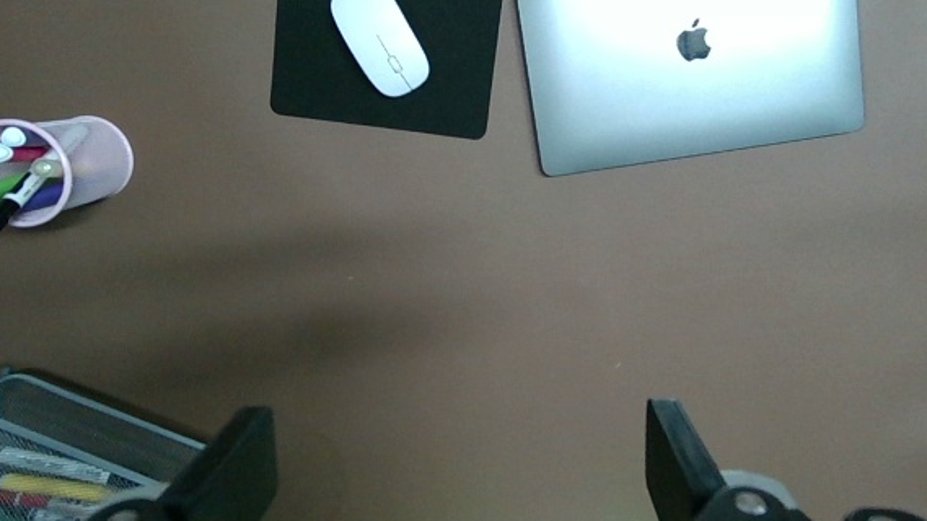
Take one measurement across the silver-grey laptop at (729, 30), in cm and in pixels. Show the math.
Physical span ≈ 30.2 cm
Edge pixels: (527, 61), (856, 12)
Span in the image = √((856 − 527)² + (61 − 12)²) = 333 px
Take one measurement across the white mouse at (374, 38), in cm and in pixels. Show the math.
Physical span ≈ 5.6 cm
Edge pixels: (352, 51), (406, 21)
Span in the image = √((406 − 352)² + (51 − 21)²) = 62 px
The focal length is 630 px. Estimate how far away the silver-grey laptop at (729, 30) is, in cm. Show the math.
Depth = focal length × physical span / span in the image = 630 × 30.2 / 333 = 57.1 cm
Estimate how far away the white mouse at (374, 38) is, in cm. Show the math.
Depth = focal length × physical span / span in the image = 630 × 5.6 / 62 = 56.9 cm
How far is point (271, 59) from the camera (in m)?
0.592
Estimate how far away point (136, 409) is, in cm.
65.0
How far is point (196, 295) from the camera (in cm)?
63.0
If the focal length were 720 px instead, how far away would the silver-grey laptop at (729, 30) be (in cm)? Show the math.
Depth = focal length × physical span / span in the image = 720 × 30.2 / 333 = 65.3 cm
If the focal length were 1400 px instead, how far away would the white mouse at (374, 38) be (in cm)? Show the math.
Depth = focal length × physical span / span in the image = 1400 × 5.6 / 62 = 126.5 cm
